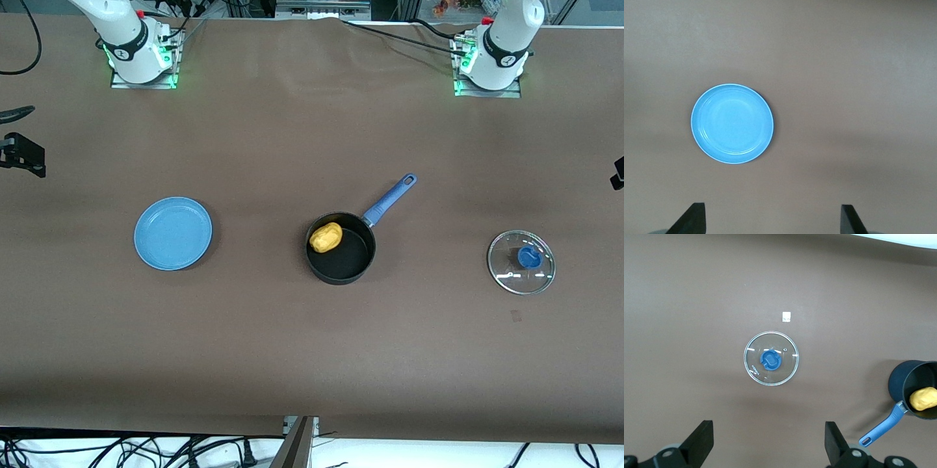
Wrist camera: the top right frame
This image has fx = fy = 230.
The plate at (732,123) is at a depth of 56.5 cm.
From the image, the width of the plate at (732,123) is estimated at 20.0 cm.
